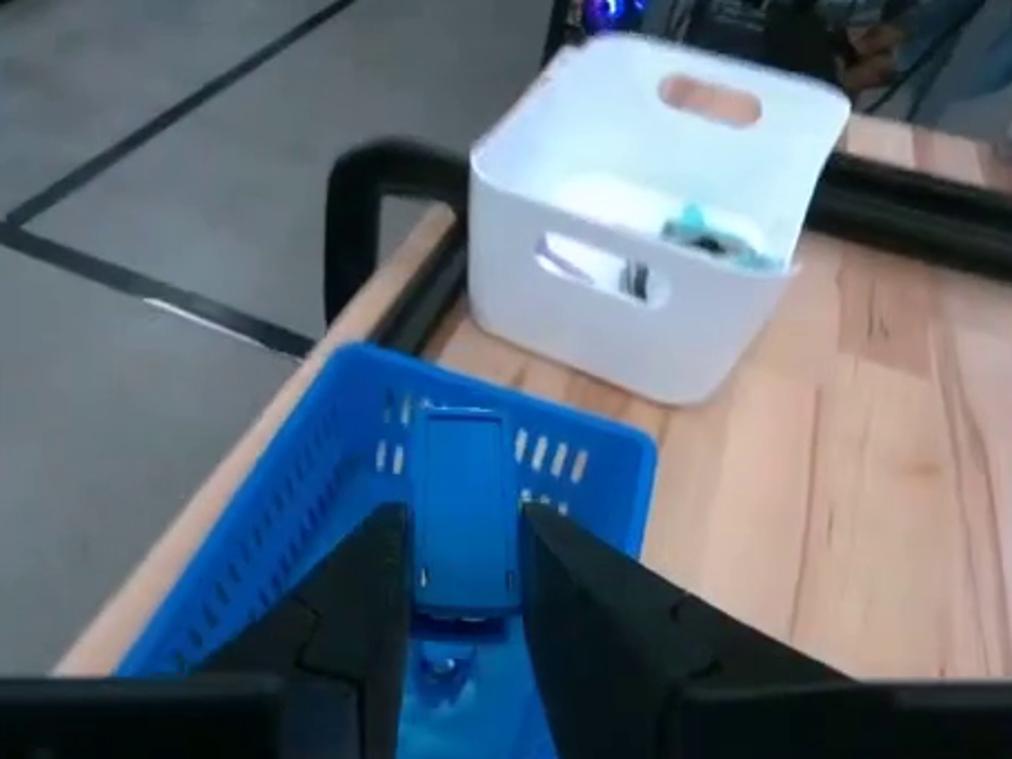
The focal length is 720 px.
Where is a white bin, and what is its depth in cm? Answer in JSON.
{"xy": [599, 165], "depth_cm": 43.1}
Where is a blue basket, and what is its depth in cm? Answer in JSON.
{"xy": [325, 475], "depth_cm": 25.7}
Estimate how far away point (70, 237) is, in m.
1.75
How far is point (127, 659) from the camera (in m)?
0.17
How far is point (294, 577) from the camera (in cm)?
24.8
